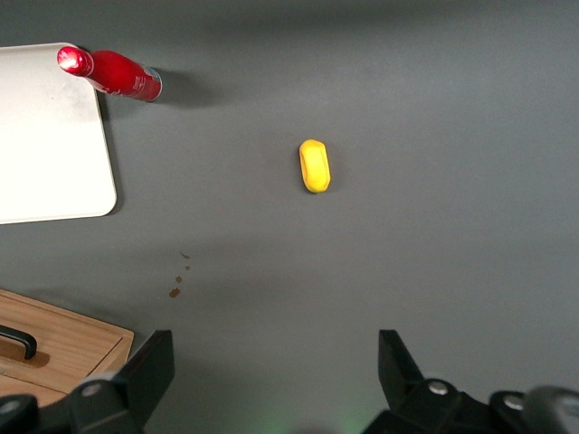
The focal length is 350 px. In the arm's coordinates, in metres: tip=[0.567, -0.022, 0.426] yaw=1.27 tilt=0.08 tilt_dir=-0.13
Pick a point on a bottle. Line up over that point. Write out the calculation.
Bottle: at (113, 74)
Where the gripper would land: (285, 194)
Gap right in the image: about -0.198 m
Gap up in the image: about 0.169 m
Image right, in the arm's axes = (cos(yaw), sin(yaw)) = (cos(1.27), sin(1.27)) = (0.296, 0.955)
Image up, in the arm's axes = (-sin(yaw), cos(yaw)) = (-0.955, 0.296)
Move = gap right * image right + gap up * image up = -0.198 * (0.296, 0.955) + 0.169 * (-0.955, 0.296) = (-0.220, -0.139) m
Target = tip + move = (0.567, -0.022) + (-0.220, -0.139) = (0.347, -0.161) m
Length of the move = sqrt((-0.220)^2 + (-0.139)^2) = 0.260 m
Lined up before the move (within 0.02 m)? 0.260 >= 0.02, so no
